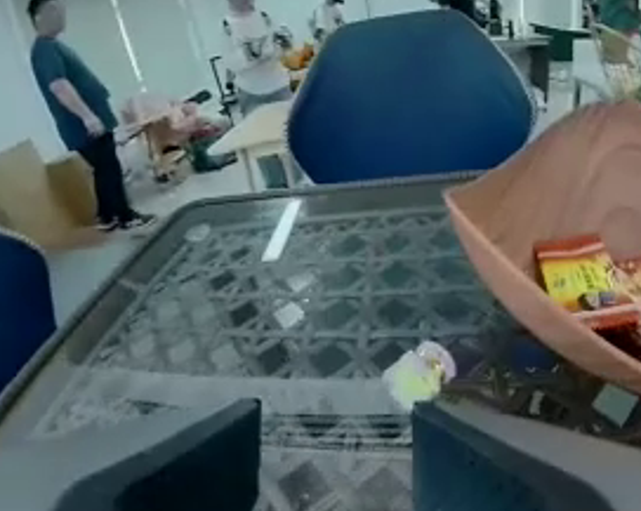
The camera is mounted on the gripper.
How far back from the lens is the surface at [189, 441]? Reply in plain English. The surface at [189, 441] appears at a camera distance of 7.7 centimeters.
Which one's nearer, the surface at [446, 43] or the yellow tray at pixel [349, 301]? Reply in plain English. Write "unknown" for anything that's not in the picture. unknown
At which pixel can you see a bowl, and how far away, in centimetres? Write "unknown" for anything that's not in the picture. [620, 173], 21.5 centimeters
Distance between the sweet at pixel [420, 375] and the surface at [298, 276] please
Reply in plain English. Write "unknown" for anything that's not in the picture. The sweet at pixel [420, 375] and the surface at [298, 276] sit about 16.2 centimeters from each other.
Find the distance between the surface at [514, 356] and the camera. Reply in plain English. From where the picture was taken, the surface at [514, 356] is about 19.4 centimeters away.
